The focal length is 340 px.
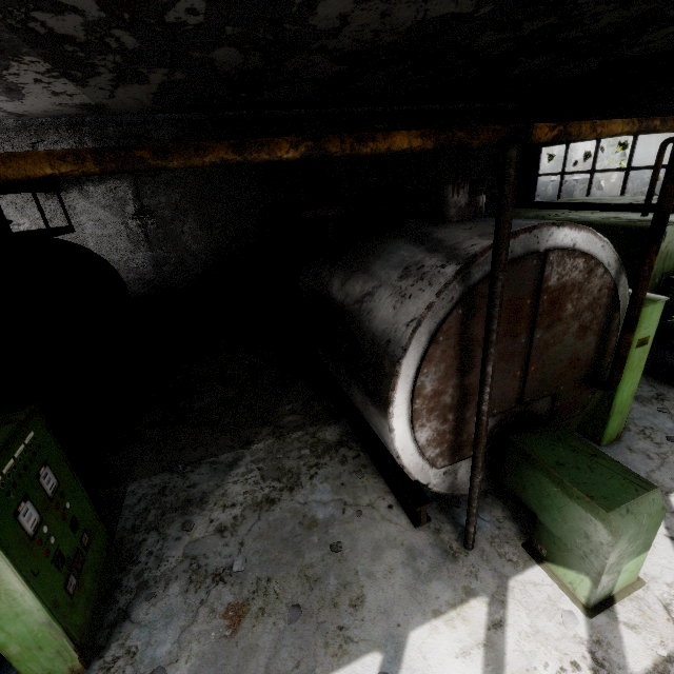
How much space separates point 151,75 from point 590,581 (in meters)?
11.6

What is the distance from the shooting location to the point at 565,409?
4652 millimetres

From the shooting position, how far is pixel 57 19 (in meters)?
5.06

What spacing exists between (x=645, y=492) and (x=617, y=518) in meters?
0.45

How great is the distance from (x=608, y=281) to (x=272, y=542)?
535 centimetres

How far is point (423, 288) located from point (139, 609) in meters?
4.89

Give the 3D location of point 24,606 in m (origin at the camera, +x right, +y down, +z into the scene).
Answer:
(-2.74, 2.36, 2.95)

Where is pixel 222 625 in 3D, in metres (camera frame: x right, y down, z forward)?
(-1.26, 3.17, 3.71)

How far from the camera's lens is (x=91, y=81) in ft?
25.1

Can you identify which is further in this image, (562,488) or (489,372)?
(562,488)

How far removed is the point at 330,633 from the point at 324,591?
413 millimetres

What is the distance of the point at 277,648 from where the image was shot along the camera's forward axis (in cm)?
348

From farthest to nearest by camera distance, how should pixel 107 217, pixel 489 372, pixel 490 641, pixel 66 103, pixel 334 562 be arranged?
pixel 107 217
pixel 66 103
pixel 334 562
pixel 490 641
pixel 489 372

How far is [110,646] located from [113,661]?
0.18 m

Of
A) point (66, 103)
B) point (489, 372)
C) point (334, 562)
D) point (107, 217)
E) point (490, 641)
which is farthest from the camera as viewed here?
point (107, 217)

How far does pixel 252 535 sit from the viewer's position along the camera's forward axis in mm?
4645

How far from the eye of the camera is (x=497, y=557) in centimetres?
409

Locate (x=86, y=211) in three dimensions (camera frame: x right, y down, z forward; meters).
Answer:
(-8.43, -4.24, 11.36)

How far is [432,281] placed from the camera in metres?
3.42

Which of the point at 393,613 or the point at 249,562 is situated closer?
the point at 393,613

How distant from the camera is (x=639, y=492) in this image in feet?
10.7

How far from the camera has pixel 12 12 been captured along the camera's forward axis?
15.6 ft

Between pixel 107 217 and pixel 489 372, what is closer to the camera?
pixel 489 372
